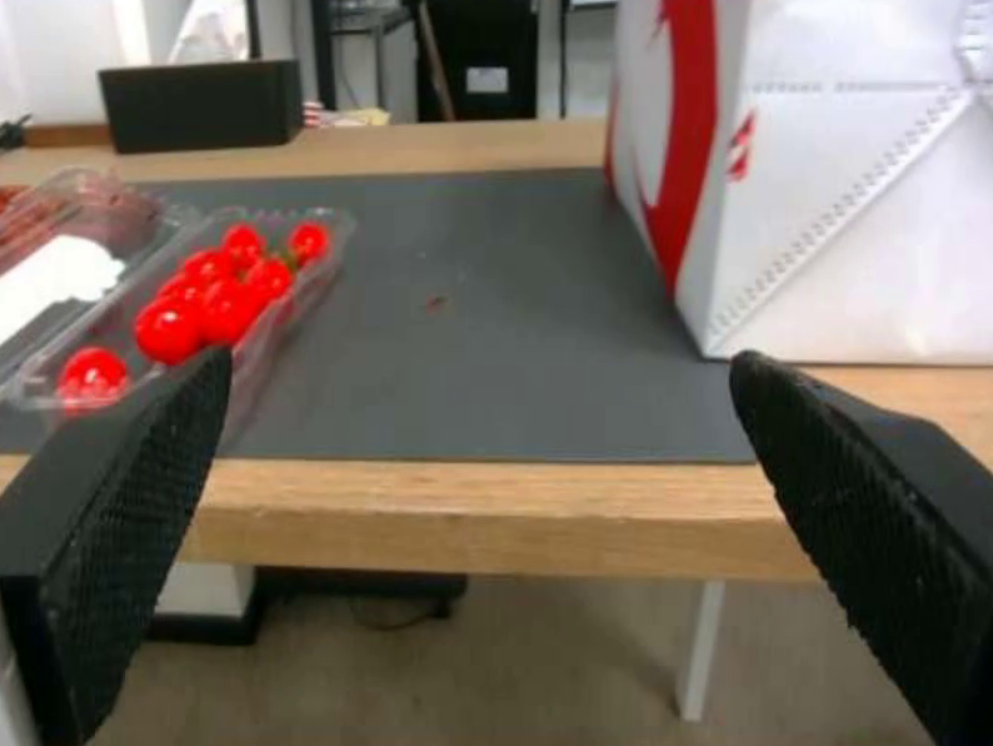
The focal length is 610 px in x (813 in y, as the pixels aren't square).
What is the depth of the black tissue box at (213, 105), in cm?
75.4
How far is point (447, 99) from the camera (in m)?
2.781
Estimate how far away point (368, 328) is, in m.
0.340
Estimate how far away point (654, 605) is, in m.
1.288
